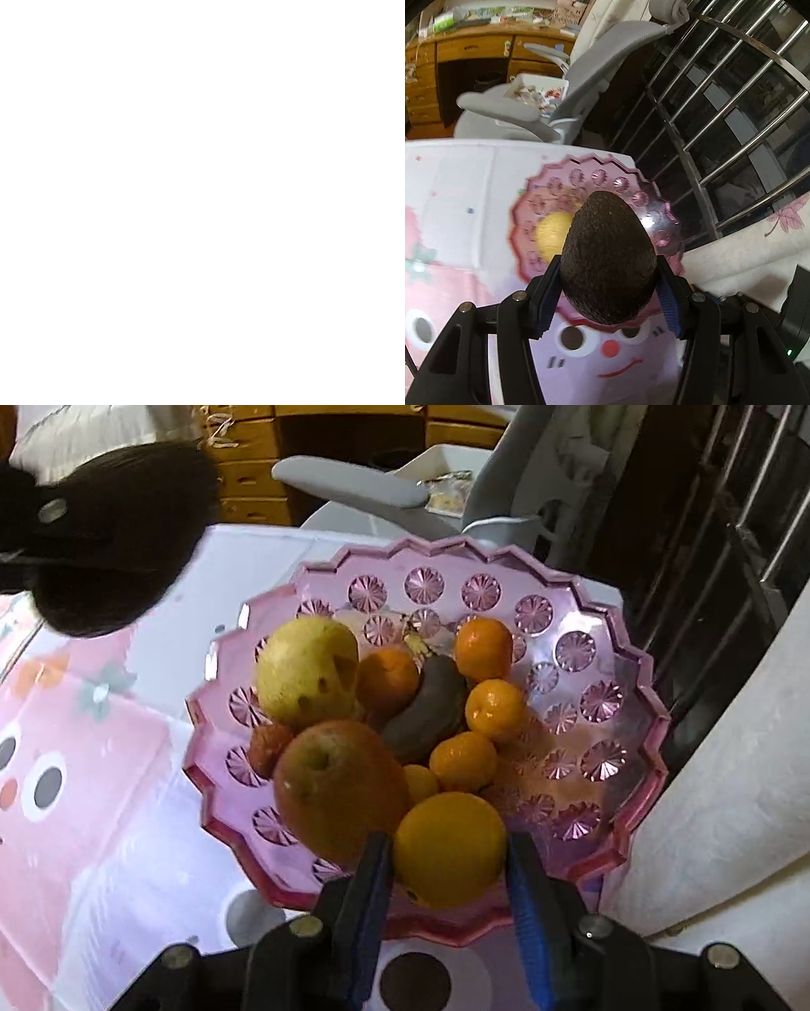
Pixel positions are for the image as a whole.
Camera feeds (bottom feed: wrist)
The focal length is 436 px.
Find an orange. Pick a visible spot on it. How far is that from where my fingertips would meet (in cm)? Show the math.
Where the fingertips would meet: at (451, 849), depth: about 12.9 cm
Orange: at (451, 846), depth: about 11.8 cm
Ahead = object depth - fingertip depth = 11.8 - 12.9 = -1.1 cm
Right of the fingertips: about 0.0 cm
Down from the fingertips: about -0.4 cm
Straight-line distance = sqrt(ahead^2 + right^2 + down^2) = sqrt((-1.1)^2 + 0.0^2 + (-0.4)^2) = 1.2 cm
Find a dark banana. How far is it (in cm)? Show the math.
Position in the image: (429, 708)
Edge pixels: (411, 700), (457, 731)
Span in pixels = sqrt((457 - 411)^2 + (731 - 700)^2) = 55 px
True span: about 3.6 cm
Distance from the camera = focal length * true span / span in pixels = 436 * 3.6 / 55 = 28.5 cm
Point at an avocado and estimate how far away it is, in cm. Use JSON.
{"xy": [127, 534], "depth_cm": 7.8}
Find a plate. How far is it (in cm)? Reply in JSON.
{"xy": [589, 705], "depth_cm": 28.0}
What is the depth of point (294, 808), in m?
0.177
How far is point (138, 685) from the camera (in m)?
0.321
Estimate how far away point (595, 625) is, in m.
0.287
